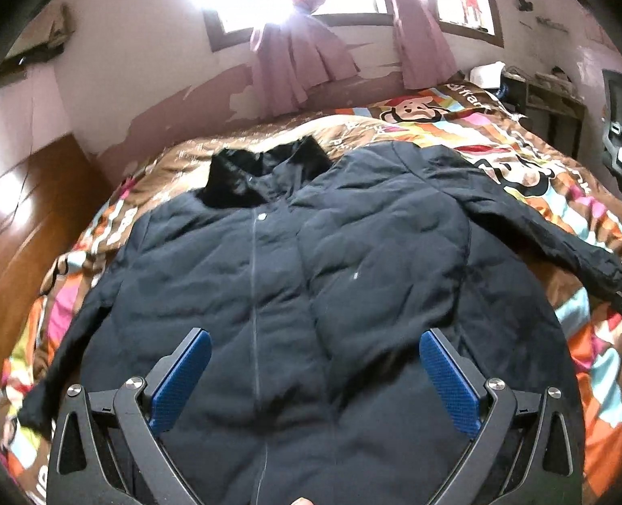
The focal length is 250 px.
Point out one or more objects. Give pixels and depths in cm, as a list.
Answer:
- dark navy padded jacket [312,269]: 23.5 cm

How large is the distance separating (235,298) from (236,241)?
87 mm

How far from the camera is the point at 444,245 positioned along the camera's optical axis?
0.206 m

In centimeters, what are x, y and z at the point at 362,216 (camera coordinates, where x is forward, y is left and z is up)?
(26.6, -5.6, 4.0)

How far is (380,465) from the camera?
0.104 meters

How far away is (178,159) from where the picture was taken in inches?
27.72

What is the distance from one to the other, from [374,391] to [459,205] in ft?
0.690

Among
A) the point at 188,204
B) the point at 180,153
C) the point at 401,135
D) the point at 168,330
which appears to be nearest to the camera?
the point at 168,330

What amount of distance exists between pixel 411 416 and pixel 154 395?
146mm

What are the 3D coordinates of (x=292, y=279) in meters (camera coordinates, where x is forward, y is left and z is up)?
(0.231, 0.017, -0.025)

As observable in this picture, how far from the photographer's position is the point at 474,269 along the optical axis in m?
0.187

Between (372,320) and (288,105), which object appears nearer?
(372,320)

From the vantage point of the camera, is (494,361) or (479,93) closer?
(494,361)

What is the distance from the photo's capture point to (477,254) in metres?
0.195

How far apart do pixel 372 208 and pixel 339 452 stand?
0.235 metres

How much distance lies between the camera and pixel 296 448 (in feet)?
0.413

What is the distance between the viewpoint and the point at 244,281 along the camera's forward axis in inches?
9.37

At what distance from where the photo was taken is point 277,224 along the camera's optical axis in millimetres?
308
